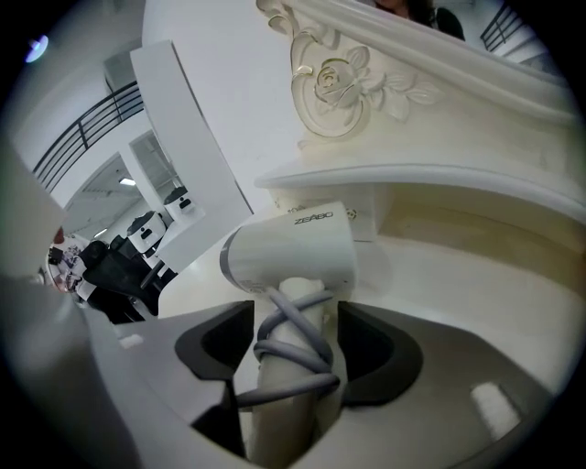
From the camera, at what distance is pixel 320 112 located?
0.174 meters

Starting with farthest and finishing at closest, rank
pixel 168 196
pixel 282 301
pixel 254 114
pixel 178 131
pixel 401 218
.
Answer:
pixel 168 196 > pixel 178 131 > pixel 254 114 > pixel 401 218 > pixel 282 301

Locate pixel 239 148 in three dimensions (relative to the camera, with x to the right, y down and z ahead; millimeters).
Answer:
(-205, -335, 477)

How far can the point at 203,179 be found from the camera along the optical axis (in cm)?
64.6

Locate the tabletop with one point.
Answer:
[475, 274]

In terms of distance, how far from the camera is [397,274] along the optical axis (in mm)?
108

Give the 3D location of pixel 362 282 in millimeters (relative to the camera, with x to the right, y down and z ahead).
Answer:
(66, 46, 116)

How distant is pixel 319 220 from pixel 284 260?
0.041 metres

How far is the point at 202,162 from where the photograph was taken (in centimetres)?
61.4

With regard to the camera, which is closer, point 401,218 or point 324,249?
point 324,249

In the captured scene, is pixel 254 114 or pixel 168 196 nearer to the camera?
pixel 254 114

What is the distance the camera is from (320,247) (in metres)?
0.098

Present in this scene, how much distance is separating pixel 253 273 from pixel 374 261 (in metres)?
0.118

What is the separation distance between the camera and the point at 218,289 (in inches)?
7.10

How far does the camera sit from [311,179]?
0.372 feet

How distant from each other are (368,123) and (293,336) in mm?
244

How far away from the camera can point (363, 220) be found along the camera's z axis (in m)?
0.129

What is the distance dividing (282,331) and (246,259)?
6.1 cm
